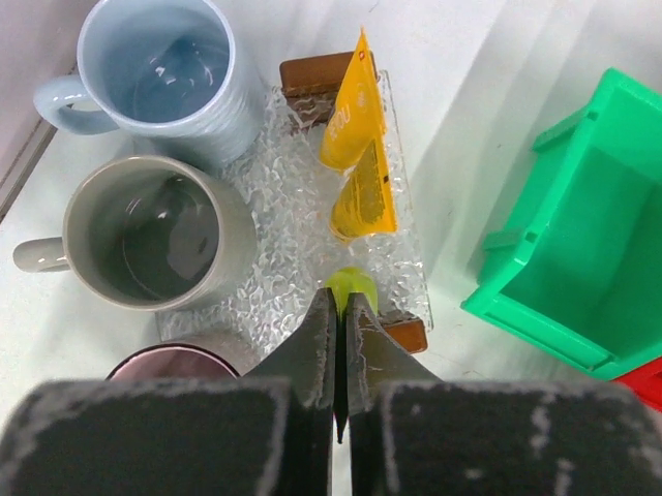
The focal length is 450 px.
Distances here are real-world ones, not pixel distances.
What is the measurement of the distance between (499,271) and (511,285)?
7.2cm

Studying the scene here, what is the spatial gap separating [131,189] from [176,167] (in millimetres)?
57

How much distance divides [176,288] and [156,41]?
17.5cm

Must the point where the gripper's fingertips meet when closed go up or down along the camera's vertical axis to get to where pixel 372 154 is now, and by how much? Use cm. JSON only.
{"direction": "up", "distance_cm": 6.1}

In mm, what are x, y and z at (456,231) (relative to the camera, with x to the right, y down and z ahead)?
(100, -13, 348)

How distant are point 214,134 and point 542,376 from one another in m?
0.303

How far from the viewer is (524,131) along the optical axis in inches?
13.91

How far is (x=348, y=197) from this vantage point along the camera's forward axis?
0.244m

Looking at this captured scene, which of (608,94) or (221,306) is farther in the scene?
(221,306)

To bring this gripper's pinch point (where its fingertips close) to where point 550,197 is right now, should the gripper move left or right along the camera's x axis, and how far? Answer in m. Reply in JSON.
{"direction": "right", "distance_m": 0.132}

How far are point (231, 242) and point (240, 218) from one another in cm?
3.4

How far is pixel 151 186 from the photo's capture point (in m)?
0.318

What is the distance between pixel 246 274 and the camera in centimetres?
33.7

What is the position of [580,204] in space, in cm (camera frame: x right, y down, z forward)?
(20.2, -3.5, 34.9)

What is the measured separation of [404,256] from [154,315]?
0.195 m

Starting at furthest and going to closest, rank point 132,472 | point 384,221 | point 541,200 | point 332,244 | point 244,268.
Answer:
point 332,244 → point 244,268 → point 541,200 → point 384,221 → point 132,472

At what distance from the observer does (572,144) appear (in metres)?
0.274

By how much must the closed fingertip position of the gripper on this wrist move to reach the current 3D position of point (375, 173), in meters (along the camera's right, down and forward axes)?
(0.015, -0.052, 0.047)

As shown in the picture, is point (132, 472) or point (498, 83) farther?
point (498, 83)

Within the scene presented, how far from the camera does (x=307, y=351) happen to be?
0.309ft

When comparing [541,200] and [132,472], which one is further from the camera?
[541,200]

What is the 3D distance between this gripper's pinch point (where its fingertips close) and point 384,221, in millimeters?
60

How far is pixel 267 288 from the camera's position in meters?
0.342

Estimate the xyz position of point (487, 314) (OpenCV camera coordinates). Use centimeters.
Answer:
(11.2, 4.8, 31.2)

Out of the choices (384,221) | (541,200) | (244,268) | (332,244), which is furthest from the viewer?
(332,244)

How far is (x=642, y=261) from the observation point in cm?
32.3

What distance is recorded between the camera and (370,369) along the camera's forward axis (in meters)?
0.083
